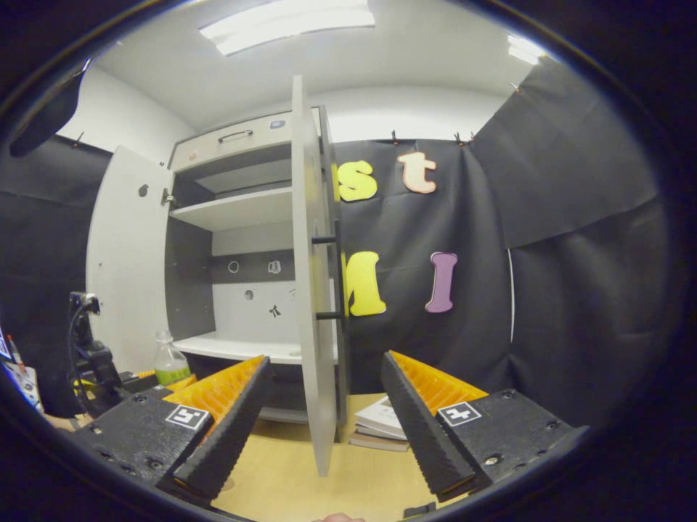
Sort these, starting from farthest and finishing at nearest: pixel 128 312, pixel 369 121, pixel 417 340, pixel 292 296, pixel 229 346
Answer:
pixel 369 121
pixel 417 340
pixel 292 296
pixel 229 346
pixel 128 312

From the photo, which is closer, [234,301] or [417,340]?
[234,301]

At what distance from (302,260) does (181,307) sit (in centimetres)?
60.2

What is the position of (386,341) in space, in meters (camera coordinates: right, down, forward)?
(0.172, 0.393, 0.938)

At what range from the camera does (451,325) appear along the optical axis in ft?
3.019

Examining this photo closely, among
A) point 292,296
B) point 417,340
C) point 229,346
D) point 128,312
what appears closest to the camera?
point 128,312

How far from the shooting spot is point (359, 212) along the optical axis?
3.275 ft

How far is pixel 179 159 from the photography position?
0.531 metres

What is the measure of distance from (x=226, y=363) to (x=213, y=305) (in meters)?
0.263

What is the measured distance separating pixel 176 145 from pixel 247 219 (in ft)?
1.392

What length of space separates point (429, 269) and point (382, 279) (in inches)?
8.12

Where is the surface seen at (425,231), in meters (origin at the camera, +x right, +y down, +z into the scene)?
(0.335, -0.144, 0.964)

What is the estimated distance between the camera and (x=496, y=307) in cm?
88.3

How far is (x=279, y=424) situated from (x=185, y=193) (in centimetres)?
96.8

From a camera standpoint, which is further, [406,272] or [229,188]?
[406,272]

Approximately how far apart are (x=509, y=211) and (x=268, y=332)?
1128 millimetres

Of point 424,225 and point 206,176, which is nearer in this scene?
point 206,176

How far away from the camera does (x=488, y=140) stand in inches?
32.35

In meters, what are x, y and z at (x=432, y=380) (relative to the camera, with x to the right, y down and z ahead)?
(0.047, 0.071, 0.103)

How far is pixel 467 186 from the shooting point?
95.8 centimetres

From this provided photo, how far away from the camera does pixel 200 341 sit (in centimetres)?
57.2

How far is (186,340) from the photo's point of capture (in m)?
0.556

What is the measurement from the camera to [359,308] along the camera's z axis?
94.3 cm
